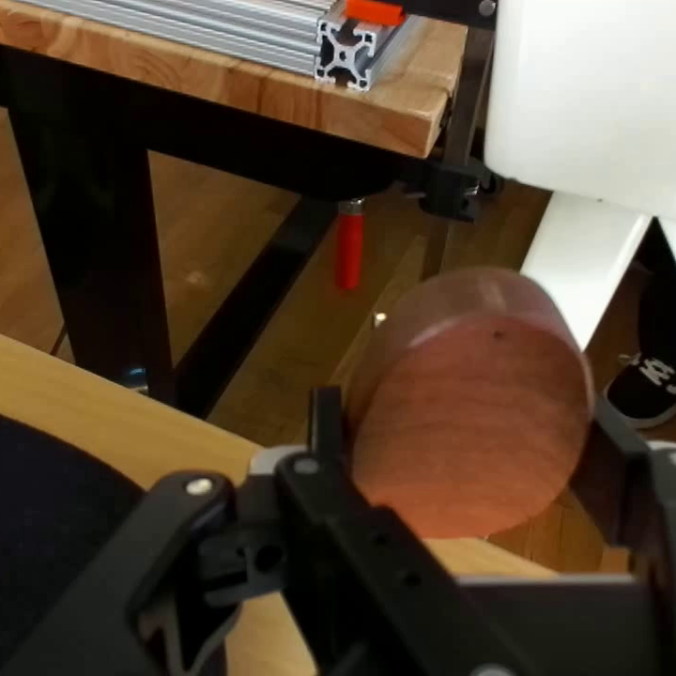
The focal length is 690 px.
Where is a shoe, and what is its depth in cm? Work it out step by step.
Pixel: (650, 387)
Endpoints: (624, 367), (675, 411)
Apparent size = sqrt((675 - 624)^2 + (411 - 367)^2) = 67 px
Real size ≈ 12.6 cm
Depth = focal length * real size / apparent size = 690 * 12.6 / 67 = 129.8 cm
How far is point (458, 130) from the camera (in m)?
0.483
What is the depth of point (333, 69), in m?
0.442
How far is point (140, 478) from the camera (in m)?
0.219
